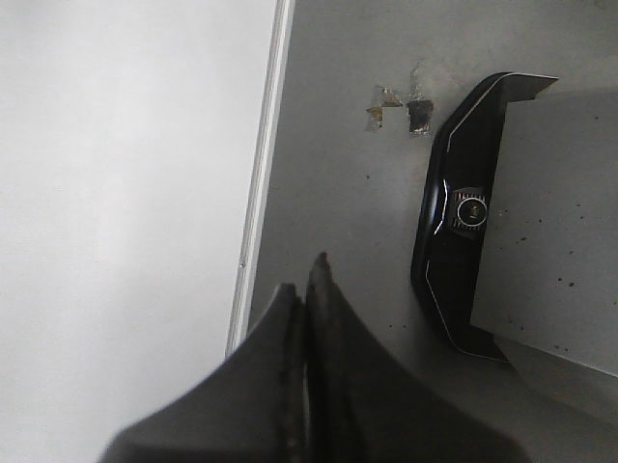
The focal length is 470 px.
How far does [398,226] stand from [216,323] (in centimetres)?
70.9

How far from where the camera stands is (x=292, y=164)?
1.008 meters

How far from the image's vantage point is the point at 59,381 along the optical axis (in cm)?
33.8

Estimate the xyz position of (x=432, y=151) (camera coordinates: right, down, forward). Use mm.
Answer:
(255, -121, 987)

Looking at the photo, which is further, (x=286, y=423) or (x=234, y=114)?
(x=234, y=114)

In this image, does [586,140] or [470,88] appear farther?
[470,88]

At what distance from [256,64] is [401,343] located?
81.5cm

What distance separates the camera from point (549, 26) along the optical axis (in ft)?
3.173

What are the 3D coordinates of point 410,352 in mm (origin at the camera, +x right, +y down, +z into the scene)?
(215, 303, 1010)

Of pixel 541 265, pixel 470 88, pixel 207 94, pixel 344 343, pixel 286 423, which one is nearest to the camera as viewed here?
pixel 286 423

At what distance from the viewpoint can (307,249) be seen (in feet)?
3.336

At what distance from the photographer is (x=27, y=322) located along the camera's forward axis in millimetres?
324

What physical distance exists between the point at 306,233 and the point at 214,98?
715mm

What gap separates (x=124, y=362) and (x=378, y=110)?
0.783 metres

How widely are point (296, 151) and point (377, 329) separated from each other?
417 mm

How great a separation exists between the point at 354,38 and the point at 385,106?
15.5cm

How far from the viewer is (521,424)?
3.240 feet

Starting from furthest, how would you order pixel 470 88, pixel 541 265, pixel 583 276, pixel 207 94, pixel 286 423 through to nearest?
pixel 470 88, pixel 541 265, pixel 583 276, pixel 207 94, pixel 286 423

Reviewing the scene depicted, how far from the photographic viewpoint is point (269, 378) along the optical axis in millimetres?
76

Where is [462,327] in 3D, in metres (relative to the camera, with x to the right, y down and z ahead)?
(0.283, 0.218, 0.883)

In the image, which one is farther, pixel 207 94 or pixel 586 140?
pixel 586 140

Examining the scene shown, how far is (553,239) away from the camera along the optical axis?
623mm

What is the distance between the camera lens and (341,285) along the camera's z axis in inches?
40.08
